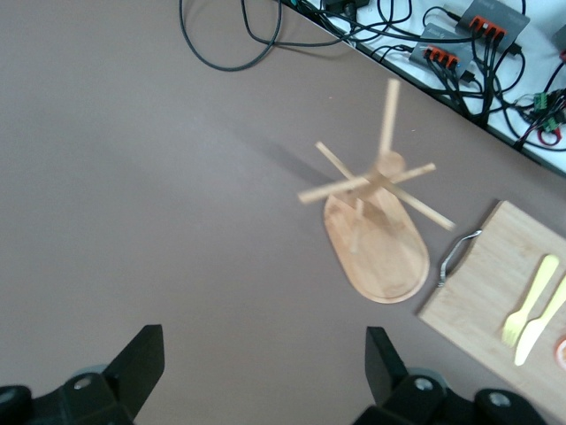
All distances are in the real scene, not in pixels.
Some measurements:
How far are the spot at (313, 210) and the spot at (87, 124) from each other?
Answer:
456 millimetres.
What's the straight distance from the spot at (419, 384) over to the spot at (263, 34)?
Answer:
659 millimetres.
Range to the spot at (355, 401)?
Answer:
570 millimetres.
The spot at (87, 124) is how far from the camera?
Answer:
644 millimetres.
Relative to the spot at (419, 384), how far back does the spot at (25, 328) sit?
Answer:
522 millimetres.
